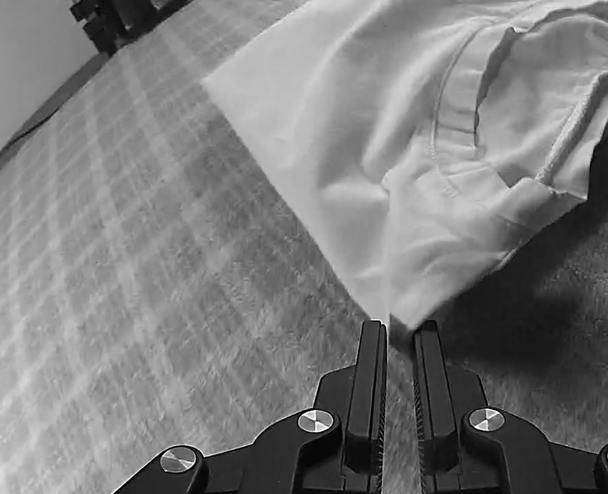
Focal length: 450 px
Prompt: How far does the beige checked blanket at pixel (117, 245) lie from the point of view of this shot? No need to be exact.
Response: 21 cm.

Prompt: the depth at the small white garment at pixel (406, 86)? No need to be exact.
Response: 16 cm.

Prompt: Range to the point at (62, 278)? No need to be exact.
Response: 22 cm.

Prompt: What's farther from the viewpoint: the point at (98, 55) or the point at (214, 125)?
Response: The point at (98, 55).

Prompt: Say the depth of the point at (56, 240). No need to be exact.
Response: 24 cm.

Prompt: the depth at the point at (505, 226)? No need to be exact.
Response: 12 cm.

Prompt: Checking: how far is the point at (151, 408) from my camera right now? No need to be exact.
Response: 15 cm.

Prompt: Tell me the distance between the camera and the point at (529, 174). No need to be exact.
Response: 13 cm.

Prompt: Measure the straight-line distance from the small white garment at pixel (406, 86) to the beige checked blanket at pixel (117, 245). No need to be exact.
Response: 15 cm.

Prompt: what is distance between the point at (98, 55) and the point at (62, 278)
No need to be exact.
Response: 33 cm.

